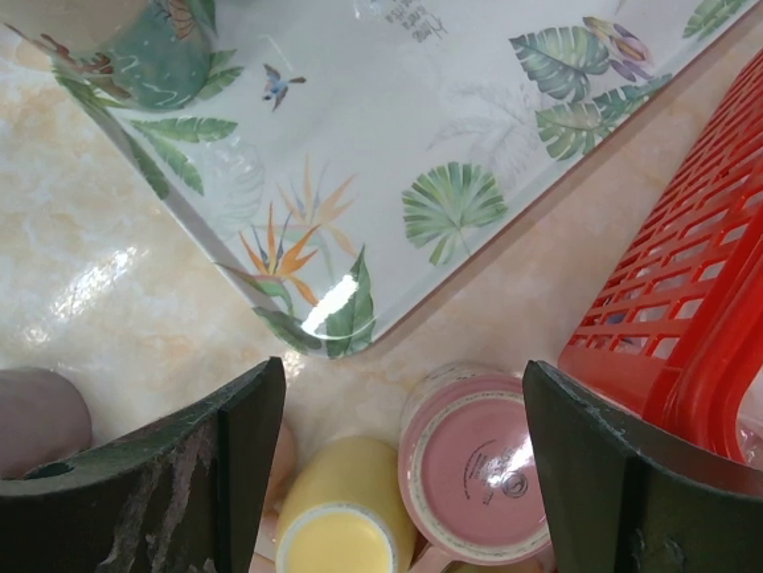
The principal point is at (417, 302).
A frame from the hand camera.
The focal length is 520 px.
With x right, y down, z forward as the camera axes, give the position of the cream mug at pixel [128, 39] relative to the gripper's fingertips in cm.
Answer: (-14.8, -15.8, 12.0)
